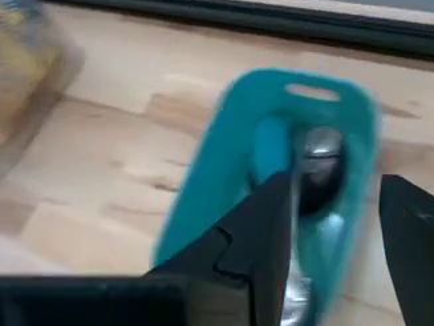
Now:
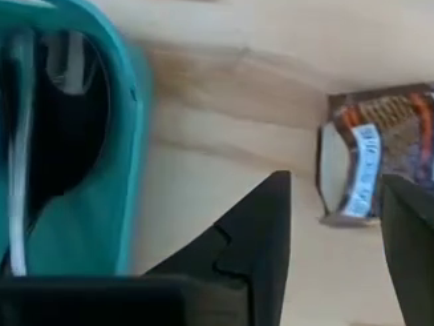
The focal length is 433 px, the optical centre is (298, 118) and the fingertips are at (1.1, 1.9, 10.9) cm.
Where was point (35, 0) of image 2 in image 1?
[330, 95]
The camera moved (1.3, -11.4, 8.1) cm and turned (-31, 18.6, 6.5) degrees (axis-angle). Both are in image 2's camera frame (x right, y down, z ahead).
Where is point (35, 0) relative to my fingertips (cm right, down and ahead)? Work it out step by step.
Same point in image 1: (330, 95)
Lens distortion: small
Corrected for the turn = (330, 95) rotated by (31, -18.6, -6.5) degrees = (155, -178)
Shift in y = -178 - 0 = -178 px
Pixels from centre = -178 - 118 = -296 px
Depth = (focal length * move down - pixels from centre * move ahead) / shift = (433 * (-11.4) - (-296) * 8.1) / (-178) = (-4936.2 - (-2397.6)) / (-178) = -2538.6 / (-178) = 14.3 cm
Right of the camera = (x - centre x) * depth / focal length = (35 - 298) * 14.3 / 433 = -8.7 cm
Down from the camera = (y - centre y) * depth / focal length = (0 - 118) * 14.3 / 433 = -3.9 cm
Offset = (right, down, depth) - fingertips = (-8.7, -3.9, 14.3) - (1.1, 1.9, 10.9) = (-9.8, -5.8, 3.4) cm
Between the fingers? no
